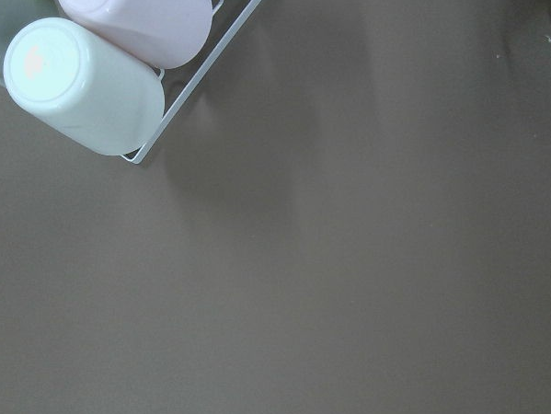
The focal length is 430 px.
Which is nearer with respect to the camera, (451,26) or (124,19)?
(124,19)

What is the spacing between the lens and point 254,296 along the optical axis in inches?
14.80

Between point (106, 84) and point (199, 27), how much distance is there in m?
0.081

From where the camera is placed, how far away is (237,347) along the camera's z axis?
0.374 m

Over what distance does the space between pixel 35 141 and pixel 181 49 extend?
0.196 meters

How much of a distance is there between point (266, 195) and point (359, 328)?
0.461ft

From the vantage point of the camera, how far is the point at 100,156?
395mm

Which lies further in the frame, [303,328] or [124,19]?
[303,328]

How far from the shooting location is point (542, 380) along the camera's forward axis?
0.353 m

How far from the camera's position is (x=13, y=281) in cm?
39.3

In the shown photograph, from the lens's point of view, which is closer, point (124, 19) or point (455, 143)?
point (124, 19)

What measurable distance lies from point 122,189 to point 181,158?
0.202 ft

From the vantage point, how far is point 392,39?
15.04 inches

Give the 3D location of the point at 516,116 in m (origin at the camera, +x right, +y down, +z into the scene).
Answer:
(0.207, -0.078, 0.369)

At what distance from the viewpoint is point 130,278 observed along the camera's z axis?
38.5 cm

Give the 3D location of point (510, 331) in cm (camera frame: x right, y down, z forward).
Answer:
(19.5, 10.4, 35.8)

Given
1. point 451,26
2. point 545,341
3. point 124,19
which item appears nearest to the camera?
point 124,19

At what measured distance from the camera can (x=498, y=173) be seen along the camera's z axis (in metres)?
0.367

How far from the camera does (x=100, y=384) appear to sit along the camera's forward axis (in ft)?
1.248

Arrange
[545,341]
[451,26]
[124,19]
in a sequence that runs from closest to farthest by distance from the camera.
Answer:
[124,19]
[545,341]
[451,26]

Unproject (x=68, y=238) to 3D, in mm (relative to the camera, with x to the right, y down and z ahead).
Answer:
(-190, 29, 392)

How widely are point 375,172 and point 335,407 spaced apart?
20.4 centimetres

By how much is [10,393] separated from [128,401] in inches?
4.40
